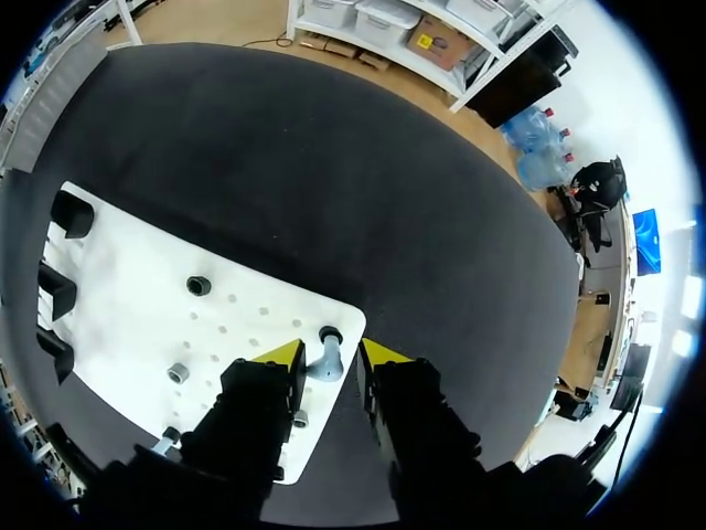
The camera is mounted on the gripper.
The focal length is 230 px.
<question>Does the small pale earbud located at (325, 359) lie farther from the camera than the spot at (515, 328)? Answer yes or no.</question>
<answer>no</answer>
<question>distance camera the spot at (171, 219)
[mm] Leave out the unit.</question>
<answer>121</answer>
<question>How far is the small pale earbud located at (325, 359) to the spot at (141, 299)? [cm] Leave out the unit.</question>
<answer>12.2</answer>
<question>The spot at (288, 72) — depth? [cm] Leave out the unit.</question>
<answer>14.6</answer>
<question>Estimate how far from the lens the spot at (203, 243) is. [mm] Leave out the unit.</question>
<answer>125</answer>
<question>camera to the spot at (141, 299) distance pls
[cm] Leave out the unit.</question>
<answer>10.7</answer>
